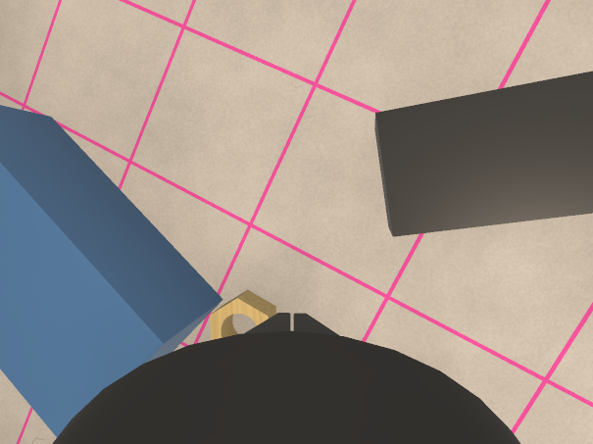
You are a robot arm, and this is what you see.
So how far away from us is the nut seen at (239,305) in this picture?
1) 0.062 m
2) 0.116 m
2) 0.116 m
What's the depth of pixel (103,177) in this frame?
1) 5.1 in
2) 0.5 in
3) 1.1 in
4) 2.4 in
1) 5.1 in
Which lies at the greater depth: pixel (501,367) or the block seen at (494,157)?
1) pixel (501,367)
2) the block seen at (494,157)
1) pixel (501,367)
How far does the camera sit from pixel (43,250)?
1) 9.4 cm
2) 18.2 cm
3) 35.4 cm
1) 9.4 cm
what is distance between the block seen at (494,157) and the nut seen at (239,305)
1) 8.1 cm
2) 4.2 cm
1) 8.1 cm
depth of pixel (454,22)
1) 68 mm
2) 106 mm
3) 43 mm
2) 106 mm
